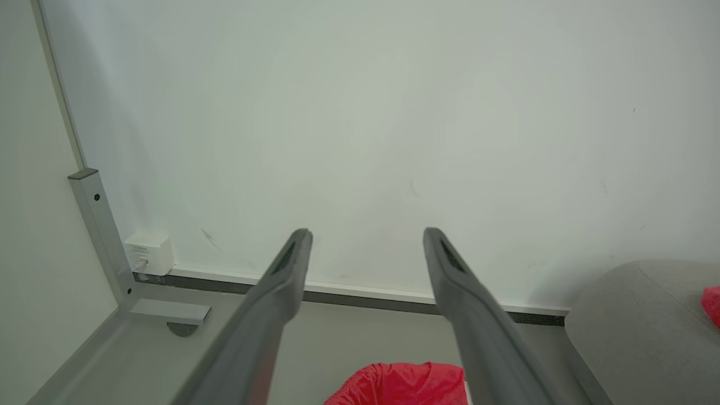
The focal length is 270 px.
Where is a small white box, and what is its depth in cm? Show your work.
Pixel: (148, 248)
Opposite edges: (149, 234), (149, 273)
Apparent size = 273 − 234 = 39 px
True size ≈ 9.9 cm
Distance from the camera = focal length × true size / apparent size = 270 × 9.9 / 39 = 68.5 cm
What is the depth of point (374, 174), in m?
0.592
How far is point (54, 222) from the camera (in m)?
0.413
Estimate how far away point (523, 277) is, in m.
0.716
